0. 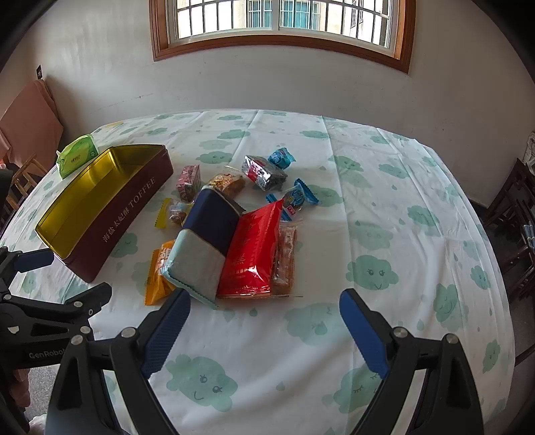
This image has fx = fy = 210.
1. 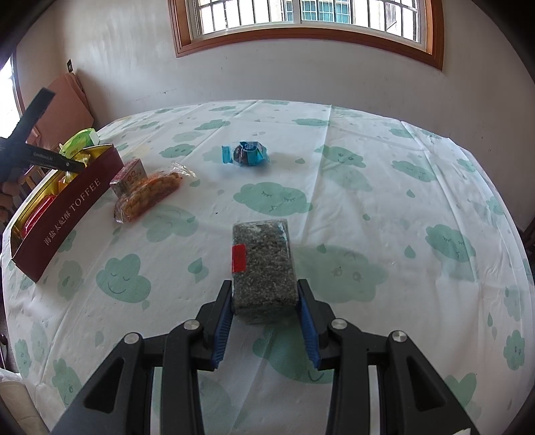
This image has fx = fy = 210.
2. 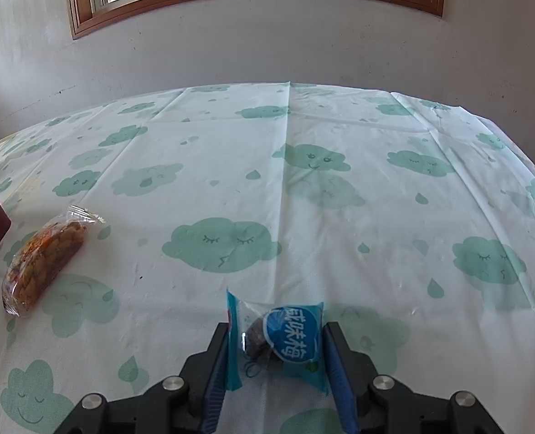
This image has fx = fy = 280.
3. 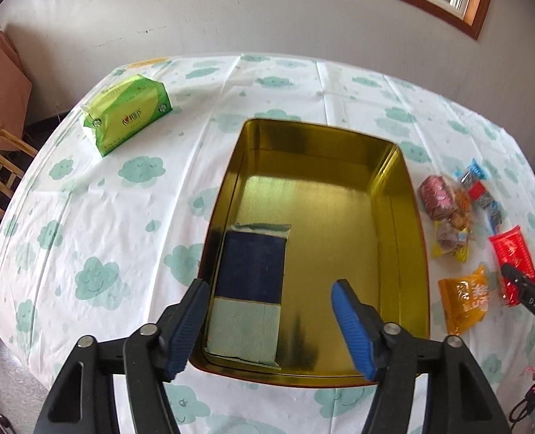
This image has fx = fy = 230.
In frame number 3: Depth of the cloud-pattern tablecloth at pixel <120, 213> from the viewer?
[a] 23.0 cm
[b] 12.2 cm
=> a
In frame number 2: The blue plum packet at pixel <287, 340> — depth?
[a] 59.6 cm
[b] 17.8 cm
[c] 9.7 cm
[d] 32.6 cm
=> c
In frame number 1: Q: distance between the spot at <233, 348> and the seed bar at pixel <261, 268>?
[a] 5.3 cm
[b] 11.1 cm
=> a
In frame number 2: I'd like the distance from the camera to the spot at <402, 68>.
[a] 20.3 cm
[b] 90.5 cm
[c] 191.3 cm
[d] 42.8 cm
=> b
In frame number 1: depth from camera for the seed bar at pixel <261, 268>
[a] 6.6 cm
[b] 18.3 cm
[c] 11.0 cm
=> c
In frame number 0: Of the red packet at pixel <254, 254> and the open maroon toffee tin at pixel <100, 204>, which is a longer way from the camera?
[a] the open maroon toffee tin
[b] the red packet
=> a
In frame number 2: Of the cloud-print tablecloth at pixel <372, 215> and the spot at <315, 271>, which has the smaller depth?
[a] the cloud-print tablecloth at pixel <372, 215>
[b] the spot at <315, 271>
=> b
